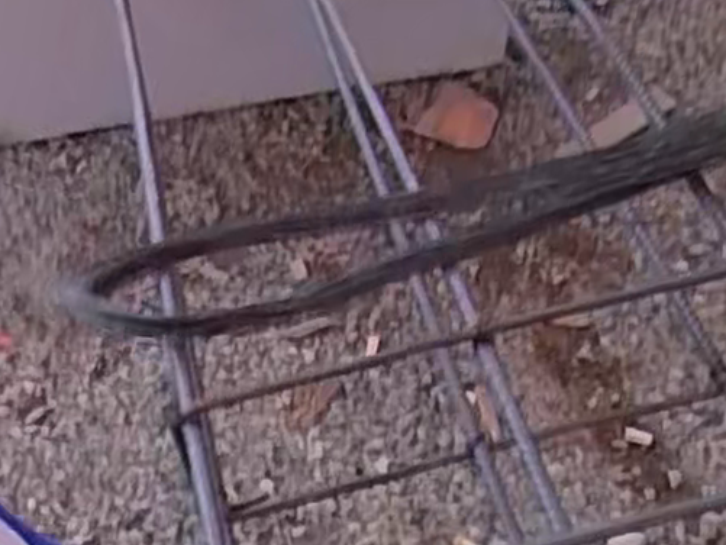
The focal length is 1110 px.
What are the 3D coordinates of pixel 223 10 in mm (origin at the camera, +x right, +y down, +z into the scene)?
(-133, -248, 1077)

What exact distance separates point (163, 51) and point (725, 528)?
2.337 ft

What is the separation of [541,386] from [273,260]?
273 millimetres

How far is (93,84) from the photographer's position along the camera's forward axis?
42.37 inches

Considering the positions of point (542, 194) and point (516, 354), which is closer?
point (542, 194)

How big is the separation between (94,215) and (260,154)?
0.176 meters

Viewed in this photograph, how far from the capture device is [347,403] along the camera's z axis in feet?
2.986

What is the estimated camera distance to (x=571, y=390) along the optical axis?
931 mm

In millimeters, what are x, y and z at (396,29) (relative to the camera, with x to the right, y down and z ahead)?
(37, -272, 1271)

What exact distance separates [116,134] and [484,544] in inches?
22.73

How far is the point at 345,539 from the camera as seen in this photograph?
830 mm

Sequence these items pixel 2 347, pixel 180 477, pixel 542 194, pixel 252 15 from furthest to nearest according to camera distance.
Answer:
pixel 252 15
pixel 2 347
pixel 180 477
pixel 542 194

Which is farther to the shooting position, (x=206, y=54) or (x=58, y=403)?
(x=206, y=54)

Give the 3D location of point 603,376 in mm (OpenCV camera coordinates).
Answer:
(205, 89, 945)

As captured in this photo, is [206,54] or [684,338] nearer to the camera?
[684,338]

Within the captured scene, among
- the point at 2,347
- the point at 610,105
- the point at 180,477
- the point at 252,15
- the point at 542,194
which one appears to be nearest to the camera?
the point at 542,194

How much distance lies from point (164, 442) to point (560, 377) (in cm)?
33.5

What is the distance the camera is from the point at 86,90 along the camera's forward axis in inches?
42.83

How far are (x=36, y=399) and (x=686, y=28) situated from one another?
2.701 feet

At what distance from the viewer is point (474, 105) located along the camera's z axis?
1.164 meters

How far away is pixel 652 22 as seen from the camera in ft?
4.222

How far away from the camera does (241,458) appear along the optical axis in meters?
0.882

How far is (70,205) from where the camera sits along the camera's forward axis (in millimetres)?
1072
